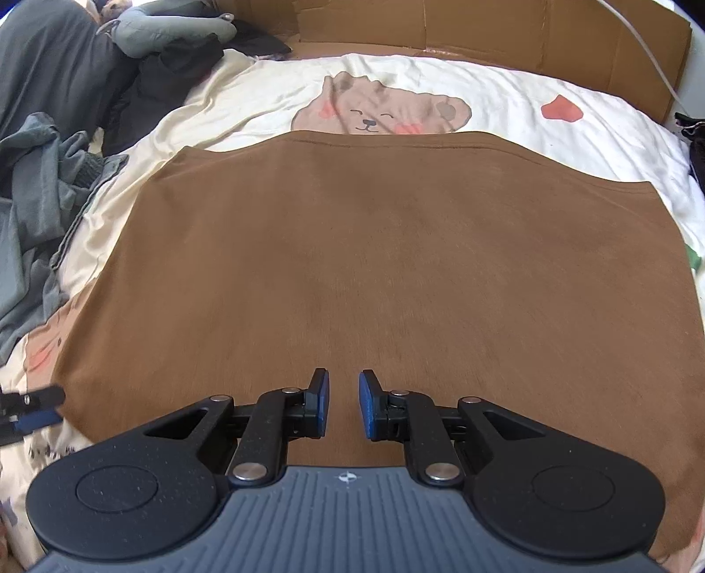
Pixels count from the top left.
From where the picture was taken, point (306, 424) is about 9.0cm away.
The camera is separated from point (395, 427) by 9.1cm.
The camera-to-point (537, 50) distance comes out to 32.8cm.
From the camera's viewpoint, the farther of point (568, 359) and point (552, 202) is point (552, 202).
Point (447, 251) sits 22.3cm from the camera.
